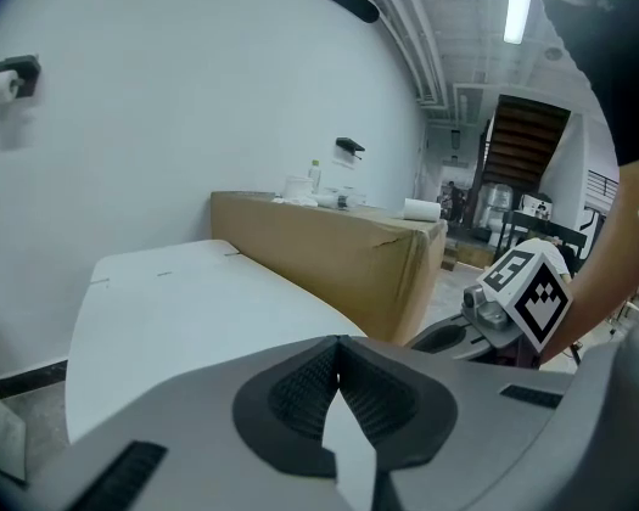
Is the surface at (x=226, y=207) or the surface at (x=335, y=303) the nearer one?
surface at (x=335, y=303)
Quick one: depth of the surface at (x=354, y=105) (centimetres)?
119
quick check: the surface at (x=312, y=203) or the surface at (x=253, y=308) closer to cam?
surface at (x=253, y=308)
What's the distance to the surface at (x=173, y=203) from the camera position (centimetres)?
60
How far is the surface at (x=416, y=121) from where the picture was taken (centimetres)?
241
